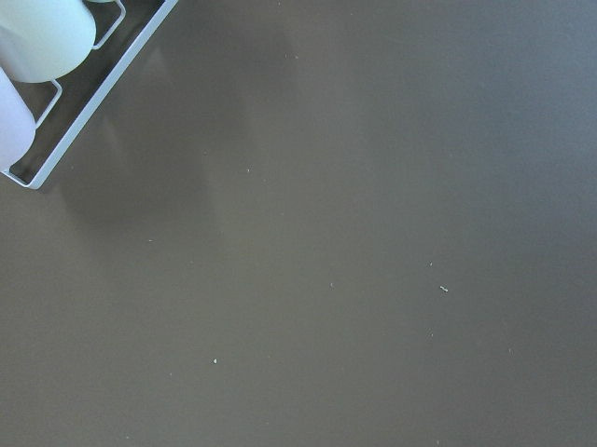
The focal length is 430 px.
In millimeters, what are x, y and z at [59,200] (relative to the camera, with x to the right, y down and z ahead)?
(-205, -22, 370)

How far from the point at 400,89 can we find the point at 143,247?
26.6 cm

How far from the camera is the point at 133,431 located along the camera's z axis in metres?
0.361

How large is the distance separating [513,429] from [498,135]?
0.857 feet

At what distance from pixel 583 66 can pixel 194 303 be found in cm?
41.5

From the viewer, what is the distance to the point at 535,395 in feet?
1.248

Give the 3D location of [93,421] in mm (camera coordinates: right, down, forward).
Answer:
(-171, 163, 360)

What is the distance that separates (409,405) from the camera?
0.374 m

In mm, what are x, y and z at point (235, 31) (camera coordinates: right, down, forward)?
(-57, -174, 387)

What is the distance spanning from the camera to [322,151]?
38.4cm

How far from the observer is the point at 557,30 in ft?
1.321

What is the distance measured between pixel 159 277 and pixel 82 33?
19.3cm

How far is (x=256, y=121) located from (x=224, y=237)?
0.106 m

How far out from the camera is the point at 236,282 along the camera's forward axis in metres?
0.373

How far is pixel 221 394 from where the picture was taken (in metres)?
0.367

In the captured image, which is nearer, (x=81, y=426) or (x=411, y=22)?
(x=81, y=426)

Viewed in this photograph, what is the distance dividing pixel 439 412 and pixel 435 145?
0.768ft

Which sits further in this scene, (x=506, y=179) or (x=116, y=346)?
(x=506, y=179)

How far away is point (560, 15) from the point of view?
404 mm

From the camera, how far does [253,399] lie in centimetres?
36.8
